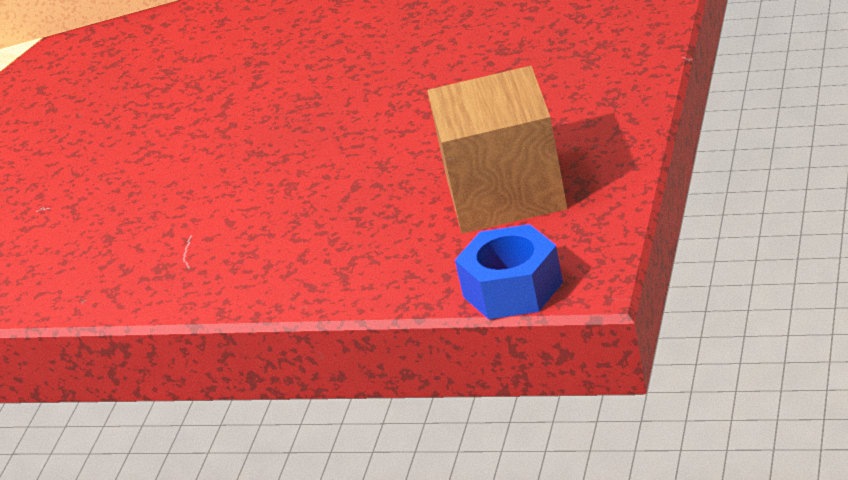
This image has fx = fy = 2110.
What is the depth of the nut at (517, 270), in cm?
60.6
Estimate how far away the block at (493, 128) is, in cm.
66.0
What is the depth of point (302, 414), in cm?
187.3
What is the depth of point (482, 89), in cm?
64.8
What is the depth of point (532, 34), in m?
0.741
